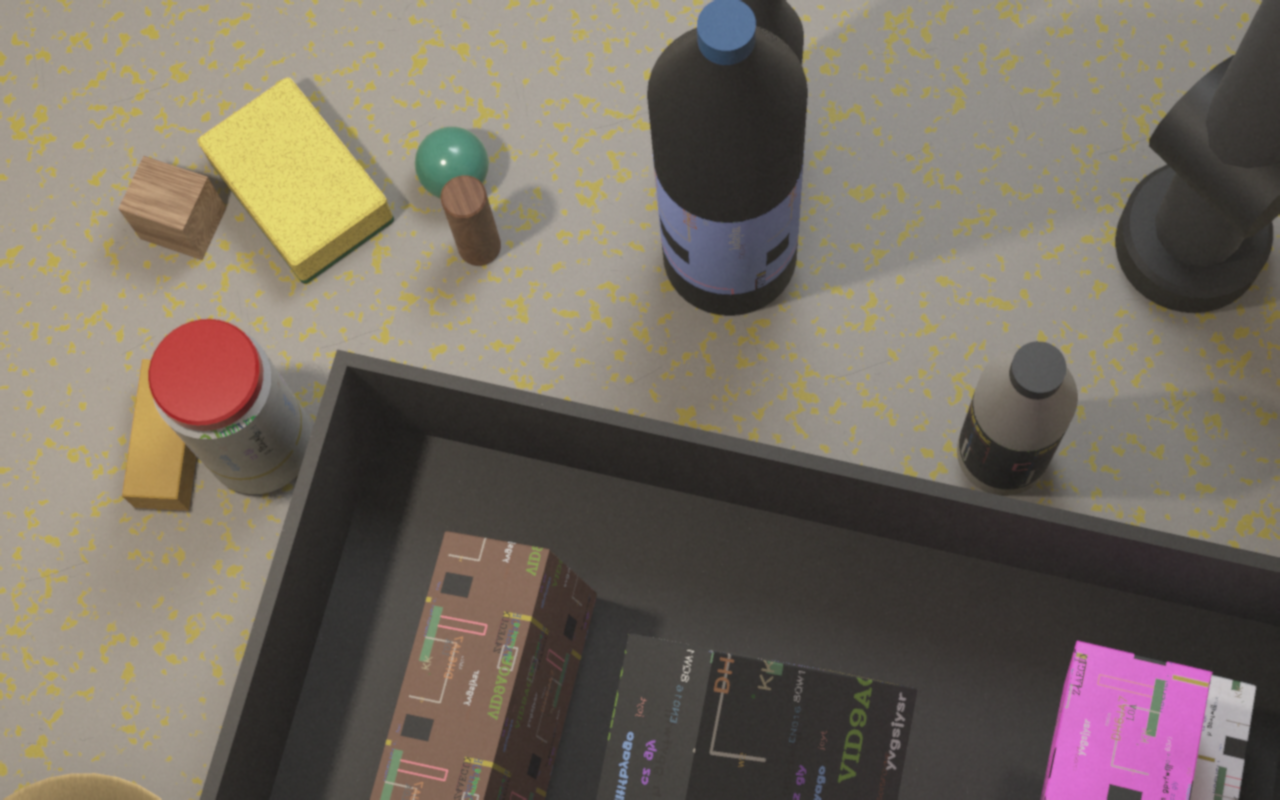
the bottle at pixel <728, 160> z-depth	3.6 feet
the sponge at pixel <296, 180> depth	4.4 feet
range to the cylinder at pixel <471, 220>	4.2 feet
